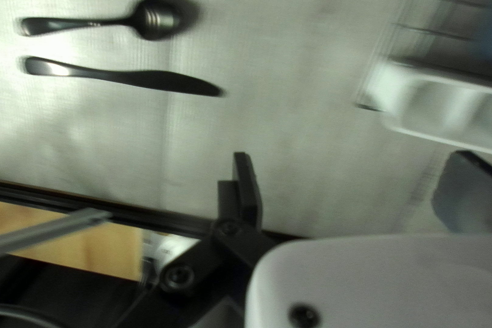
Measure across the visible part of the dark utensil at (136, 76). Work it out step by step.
Actual size ≈ 23.0 cm
Edge pixels: (24, 63), (217, 87)
Size in pixels = √((217 − 24)² + (87 − 63)²) = 194 px
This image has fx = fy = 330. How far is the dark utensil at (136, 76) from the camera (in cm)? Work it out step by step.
Distance = focal length × actual size / size in pixels = 330 × 23.0 / 194 = 39.1 cm
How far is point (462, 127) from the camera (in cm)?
26.1
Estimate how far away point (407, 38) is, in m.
0.308
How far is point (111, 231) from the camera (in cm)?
49.8
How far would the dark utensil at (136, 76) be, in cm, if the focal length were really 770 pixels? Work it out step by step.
Distance = focal length × actual size / size in pixels = 770 × 23.0 / 194 = 91.3 cm
